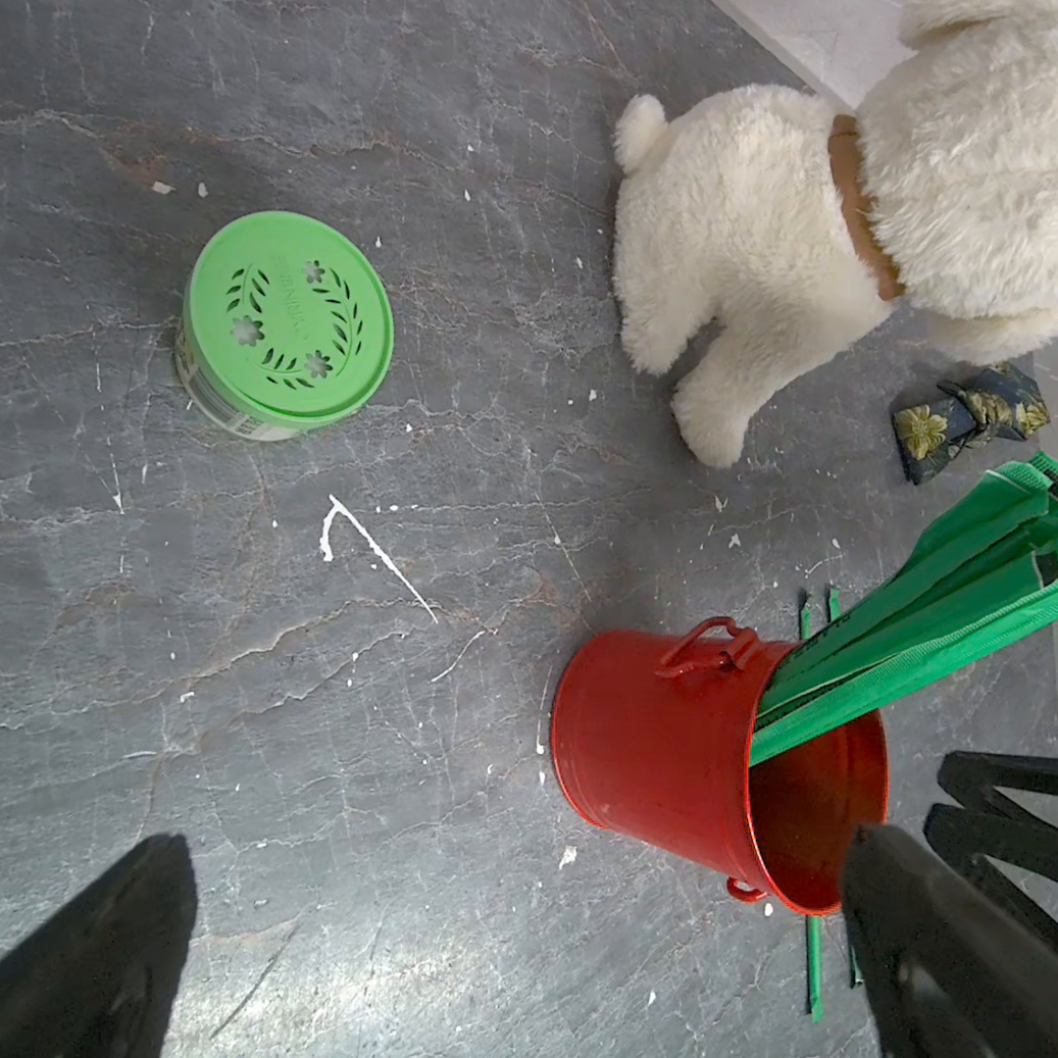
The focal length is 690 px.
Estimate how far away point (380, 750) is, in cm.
27.9
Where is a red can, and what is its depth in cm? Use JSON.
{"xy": [647, 744], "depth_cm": 27.5}
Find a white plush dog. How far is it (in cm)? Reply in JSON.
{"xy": [921, 201], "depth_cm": 28.7}
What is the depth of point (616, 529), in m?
0.365
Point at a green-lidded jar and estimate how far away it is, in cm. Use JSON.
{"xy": [291, 320], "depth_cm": 22.7}
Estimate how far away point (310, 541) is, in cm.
27.2
